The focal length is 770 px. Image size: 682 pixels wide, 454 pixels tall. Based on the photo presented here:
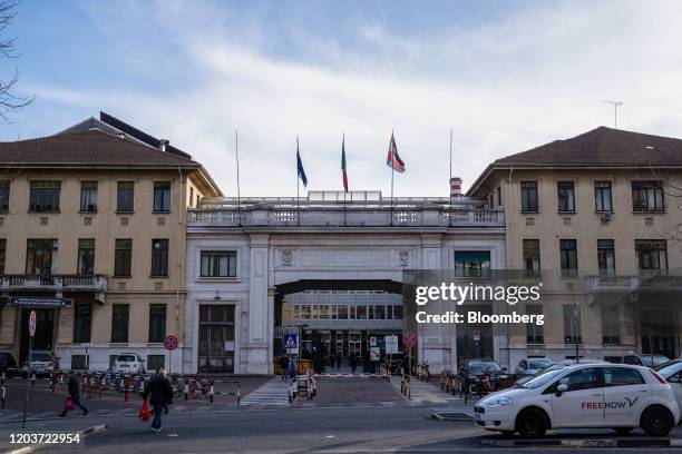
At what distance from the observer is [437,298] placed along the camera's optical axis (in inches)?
1871

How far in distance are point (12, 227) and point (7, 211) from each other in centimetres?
109

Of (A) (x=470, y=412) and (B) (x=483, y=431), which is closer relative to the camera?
(B) (x=483, y=431)

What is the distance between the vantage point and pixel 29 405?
28.5 m

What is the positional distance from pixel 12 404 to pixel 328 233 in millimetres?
22454

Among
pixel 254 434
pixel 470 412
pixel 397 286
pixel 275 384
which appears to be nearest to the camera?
pixel 254 434

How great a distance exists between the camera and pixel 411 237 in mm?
47656

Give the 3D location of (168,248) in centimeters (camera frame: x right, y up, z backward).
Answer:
(-1066, -134, -4766)

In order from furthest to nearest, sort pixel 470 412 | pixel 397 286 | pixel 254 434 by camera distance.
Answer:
pixel 397 286 → pixel 470 412 → pixel 254 434

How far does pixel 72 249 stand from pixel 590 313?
31.9 metres

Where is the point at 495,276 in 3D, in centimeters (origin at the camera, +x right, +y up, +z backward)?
(961, -309, -4797)

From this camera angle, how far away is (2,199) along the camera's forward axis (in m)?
48.2

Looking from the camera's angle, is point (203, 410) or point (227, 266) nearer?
point (203, 410)

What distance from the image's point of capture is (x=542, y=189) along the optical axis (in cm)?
4831

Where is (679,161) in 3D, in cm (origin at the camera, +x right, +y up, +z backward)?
(2078, 401, -4731)

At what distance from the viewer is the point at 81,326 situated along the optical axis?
47062 millimetres

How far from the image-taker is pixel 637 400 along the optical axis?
53.4 ft

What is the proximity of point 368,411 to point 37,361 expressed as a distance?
2663 cm

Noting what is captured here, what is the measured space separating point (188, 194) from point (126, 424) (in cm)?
2894

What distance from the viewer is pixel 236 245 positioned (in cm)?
4797

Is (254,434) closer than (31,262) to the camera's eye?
Yes

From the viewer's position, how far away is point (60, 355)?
1823 inches

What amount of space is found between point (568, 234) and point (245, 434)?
113ft
